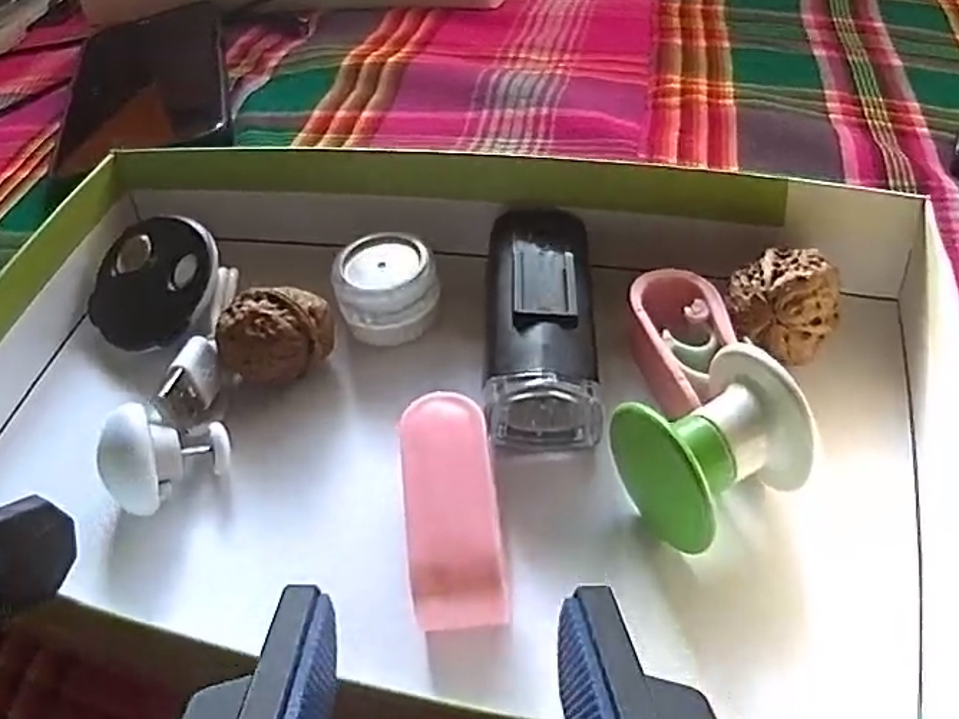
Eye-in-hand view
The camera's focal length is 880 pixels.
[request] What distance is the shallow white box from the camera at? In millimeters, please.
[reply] 161 millimeters
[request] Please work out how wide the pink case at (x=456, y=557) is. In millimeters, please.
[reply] 17 millimeters
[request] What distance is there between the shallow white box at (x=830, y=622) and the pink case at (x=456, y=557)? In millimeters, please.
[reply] 77 millimeters
